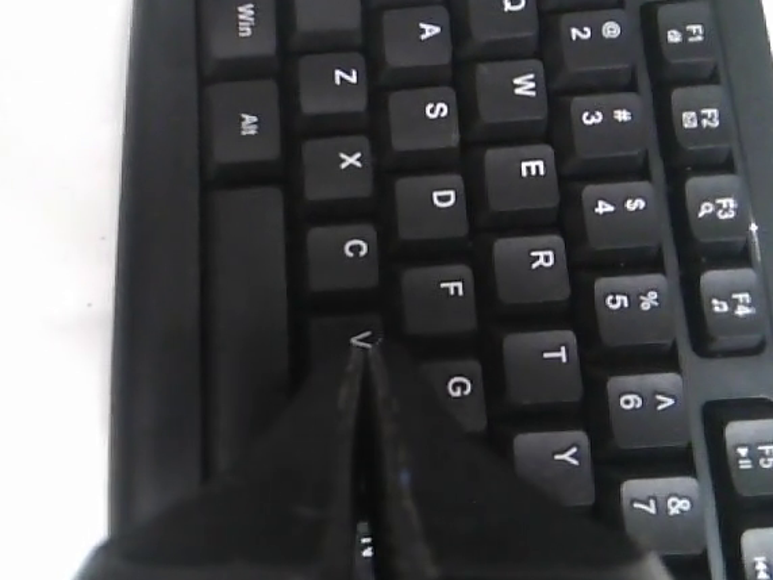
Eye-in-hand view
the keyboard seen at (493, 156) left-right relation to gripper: Right
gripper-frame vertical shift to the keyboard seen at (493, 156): Up 4.2 cm
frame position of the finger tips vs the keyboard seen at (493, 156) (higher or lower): Lower
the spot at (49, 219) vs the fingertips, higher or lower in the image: Higher
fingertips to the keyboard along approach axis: 3.4 cm
